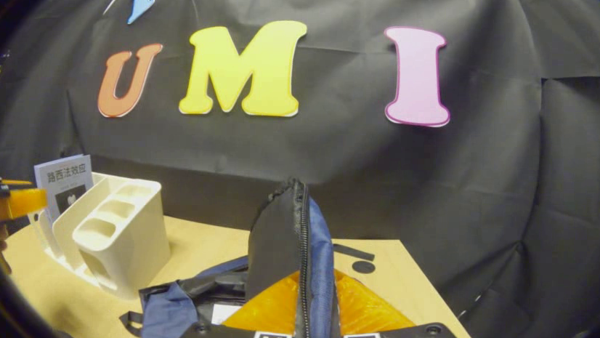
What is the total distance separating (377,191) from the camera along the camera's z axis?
1.914 ft

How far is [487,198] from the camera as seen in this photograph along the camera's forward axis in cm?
51.0

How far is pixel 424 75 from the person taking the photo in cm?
48.6

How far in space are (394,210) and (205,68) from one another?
0.697m

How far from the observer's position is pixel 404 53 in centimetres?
49.1

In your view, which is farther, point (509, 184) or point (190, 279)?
point (509, 184)

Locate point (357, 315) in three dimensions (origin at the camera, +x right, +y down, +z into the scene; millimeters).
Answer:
(24, 69, 81)

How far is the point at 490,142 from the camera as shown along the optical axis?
19.22 inches

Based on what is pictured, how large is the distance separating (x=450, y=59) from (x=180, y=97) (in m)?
0.756

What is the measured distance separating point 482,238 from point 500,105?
1.449 feet

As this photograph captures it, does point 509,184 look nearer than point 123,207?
No

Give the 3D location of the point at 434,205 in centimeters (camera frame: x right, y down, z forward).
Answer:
(36.0, 10.5, 56.4)

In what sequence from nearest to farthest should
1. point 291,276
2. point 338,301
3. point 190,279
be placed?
point 338,301 < point 291,276 < point 190,279

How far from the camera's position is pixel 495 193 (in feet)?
1.638

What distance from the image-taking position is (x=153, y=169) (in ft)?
2.132

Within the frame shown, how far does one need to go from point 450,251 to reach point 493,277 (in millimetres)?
246

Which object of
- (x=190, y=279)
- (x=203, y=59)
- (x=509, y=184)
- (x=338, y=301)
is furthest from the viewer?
(x=203, y=59)

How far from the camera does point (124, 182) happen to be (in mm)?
430

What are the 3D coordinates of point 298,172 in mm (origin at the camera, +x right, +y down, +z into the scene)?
(-2, 9, 592)

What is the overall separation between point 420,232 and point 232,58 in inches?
30.02

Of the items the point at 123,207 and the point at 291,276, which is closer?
the point at 291,276

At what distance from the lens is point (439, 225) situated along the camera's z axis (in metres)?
0.566

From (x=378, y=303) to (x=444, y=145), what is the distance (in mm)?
563
